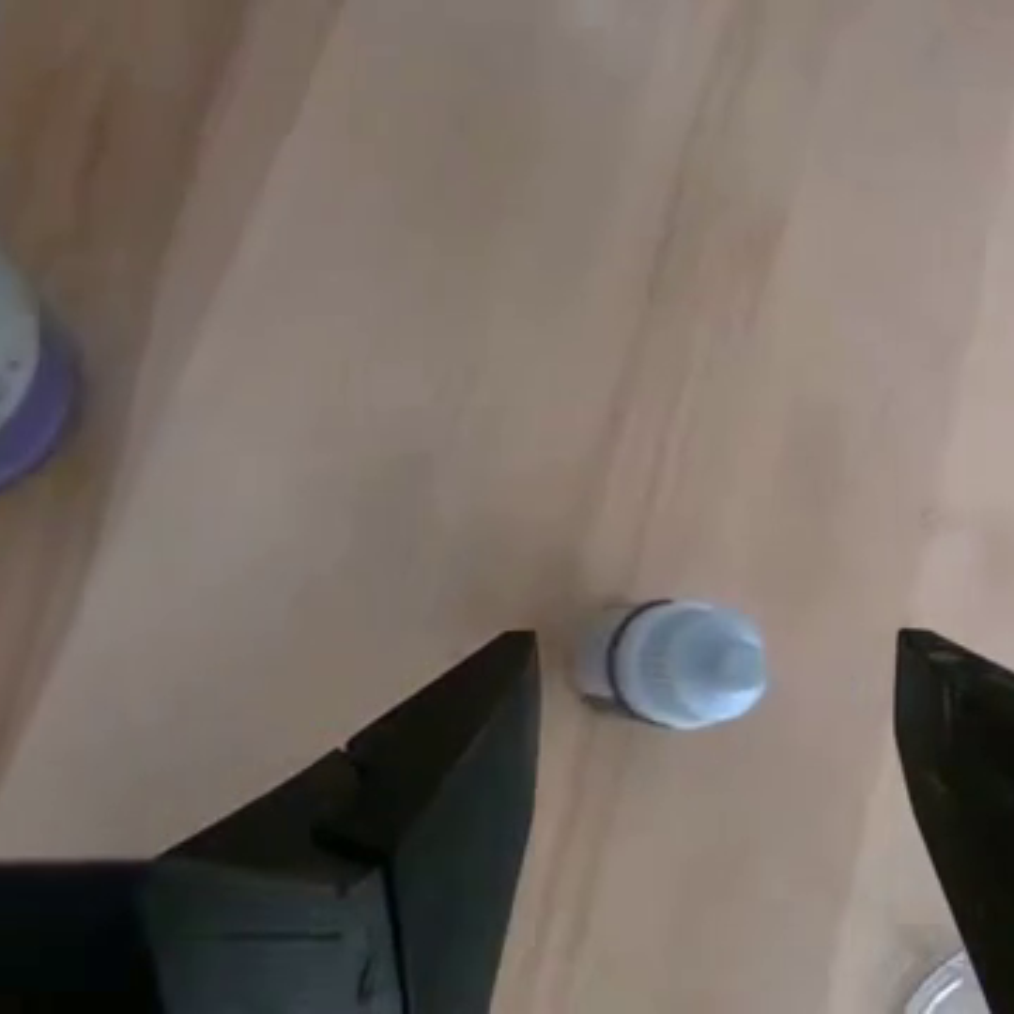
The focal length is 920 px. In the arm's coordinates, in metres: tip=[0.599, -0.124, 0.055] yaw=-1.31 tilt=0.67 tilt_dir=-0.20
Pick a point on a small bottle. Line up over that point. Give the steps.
Small bottle: pixel (671, 663)
Spot straight below the gripper: (695, 668)
Gap right in the image ≈ -0.002 m
Gap up in the image ≈ 0.001 m
Image right, in the arm's axes = (cos(yaw), sin(yaw)) = (cos(-1.31), sin(-1.31)) = (0.258, -0.966)
Image up, in the arm's axes = (-sin(yaw), cos(yaw)) = (0.966, 0.258)
Move = gap right * image right + gap up * image up = -0.002 * (0.258, -0.966) + 0.001 * (0.966, 0.258) = (0.000, 0.002) m
New position = tip + move = (0.599, -0.124) + (0.000, 0.002) = (0.599, -0.122) m
Distance to move = sqrt(0.000^2 + 0.002^2) = 0.002 m
Lined up before moving (within 0.02 m)? 0.002 < 0.02, so yes
